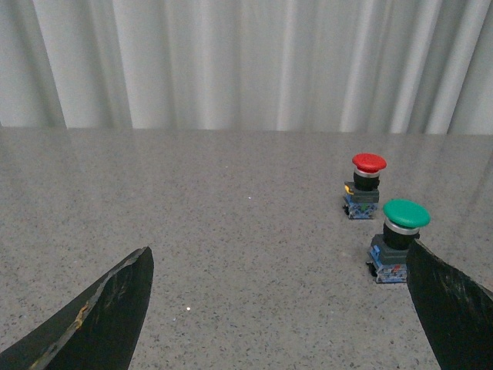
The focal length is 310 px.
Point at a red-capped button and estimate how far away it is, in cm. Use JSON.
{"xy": [368, 162], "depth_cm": 35.3}
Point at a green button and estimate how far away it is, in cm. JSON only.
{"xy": [404, 212], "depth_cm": 26.3}
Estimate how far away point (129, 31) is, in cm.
58.7
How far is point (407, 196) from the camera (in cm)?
43.4
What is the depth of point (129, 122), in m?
0.701
